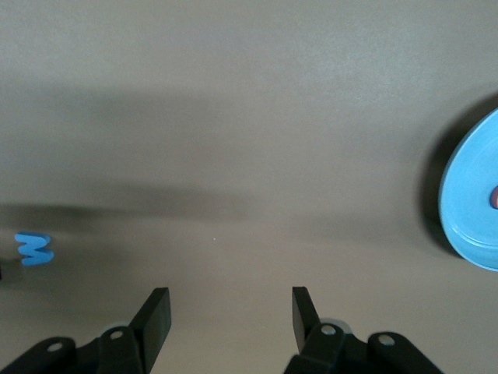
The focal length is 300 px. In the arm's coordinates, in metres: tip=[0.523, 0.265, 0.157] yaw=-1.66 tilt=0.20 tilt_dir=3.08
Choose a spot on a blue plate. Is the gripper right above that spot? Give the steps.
Blue plate: at (469, 214)
Spot straight below the gripper: (237, 197)
Offset right in the image ≈ 0.250 m
Offset up in the image ≈ -0.022 m
Image right, in the arm's axes = (cos(yaw), sin(yaw)) = (cos(-1.66), sin(-1.66)) = (-0.089, -0.996)
Image up, in the arm's axes = (-sin(yaw), cos(yaw)) = (0.996, -0.089)
Move = offset right * image right + offset up * image up = 0.250 * (-0.089, -0.996) + (-0.022) * (0.996, -0.089) = (-0.044, -0.247) m
Goal = tip + move = (0.523, 0.265) + (-0.044, -0.247) = (0.479, 0.018) m
Length of the move = sqrt((-0.044)^2 + (-0.247)^2) = 0.251 m
Lined up (within 0.02 m)? 0.251 >= 0.02, so no
